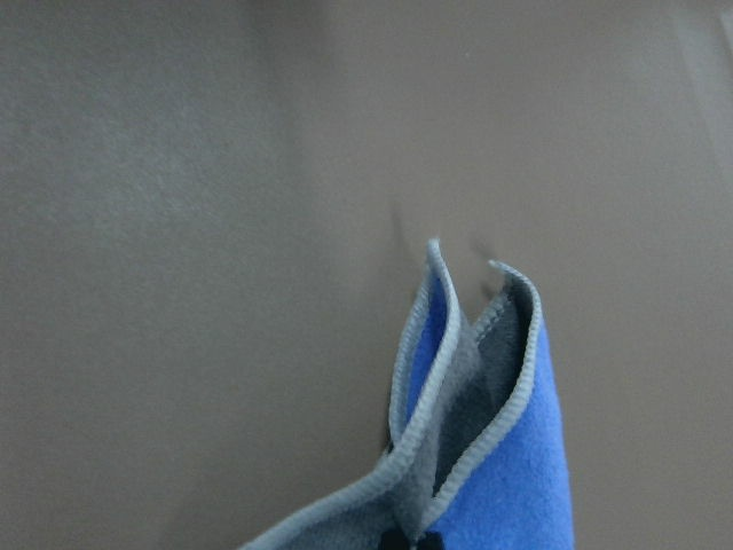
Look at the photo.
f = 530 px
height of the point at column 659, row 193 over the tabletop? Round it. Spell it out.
Zero inches
